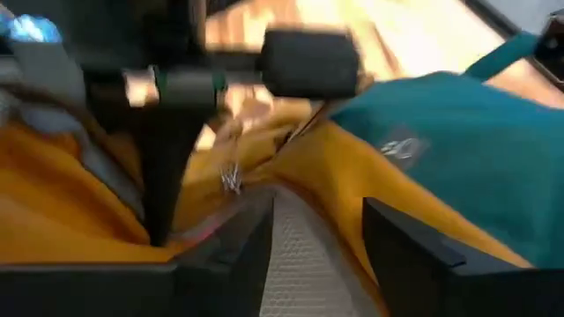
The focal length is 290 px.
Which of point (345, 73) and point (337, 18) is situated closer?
point (345, 73)

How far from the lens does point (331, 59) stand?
0.117 m

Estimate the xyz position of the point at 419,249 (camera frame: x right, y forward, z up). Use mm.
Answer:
(31, 65, -20)

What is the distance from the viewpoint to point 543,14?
1.073 ft

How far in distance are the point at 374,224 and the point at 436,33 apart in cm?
37.2

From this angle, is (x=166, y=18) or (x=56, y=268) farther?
(x=166, y=18)

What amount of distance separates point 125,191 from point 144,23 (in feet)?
0.259

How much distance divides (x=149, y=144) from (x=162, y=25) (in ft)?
0.168

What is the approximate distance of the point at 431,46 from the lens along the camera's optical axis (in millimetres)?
350

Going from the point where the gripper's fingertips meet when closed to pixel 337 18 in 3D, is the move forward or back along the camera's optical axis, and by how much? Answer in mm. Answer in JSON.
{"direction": "forward", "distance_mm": 349}

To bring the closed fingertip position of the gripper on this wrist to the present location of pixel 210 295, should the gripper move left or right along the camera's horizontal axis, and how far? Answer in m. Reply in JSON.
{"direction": "left", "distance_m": 0.021}

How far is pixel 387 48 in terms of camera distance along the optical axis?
378mm

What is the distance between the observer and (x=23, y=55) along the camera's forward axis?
0.367 ft

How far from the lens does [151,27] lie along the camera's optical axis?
116 millimetres

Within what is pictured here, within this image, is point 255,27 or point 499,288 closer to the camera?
point 499,288

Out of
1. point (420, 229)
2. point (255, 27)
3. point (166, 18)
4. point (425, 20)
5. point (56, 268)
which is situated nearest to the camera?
point (56, 268)

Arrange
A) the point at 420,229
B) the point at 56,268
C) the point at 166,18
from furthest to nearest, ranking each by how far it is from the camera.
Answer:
the point at 166,18, the point at 420,229, the point at 56,268

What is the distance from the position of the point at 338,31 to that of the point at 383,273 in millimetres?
95

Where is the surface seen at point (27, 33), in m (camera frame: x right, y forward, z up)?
(-0.102, 0.112, 0.051)

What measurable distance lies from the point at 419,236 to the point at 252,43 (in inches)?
19.54

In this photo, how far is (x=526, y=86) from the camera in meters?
0.279

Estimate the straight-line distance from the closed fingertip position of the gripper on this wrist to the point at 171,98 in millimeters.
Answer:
73

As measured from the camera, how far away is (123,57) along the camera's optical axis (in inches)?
4.67

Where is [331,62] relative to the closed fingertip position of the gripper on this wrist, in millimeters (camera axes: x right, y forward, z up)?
(9, 7, 60)

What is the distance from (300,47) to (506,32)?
13.63 inches

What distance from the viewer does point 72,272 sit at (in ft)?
0.111

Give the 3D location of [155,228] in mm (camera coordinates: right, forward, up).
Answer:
(-67, 147, -35)
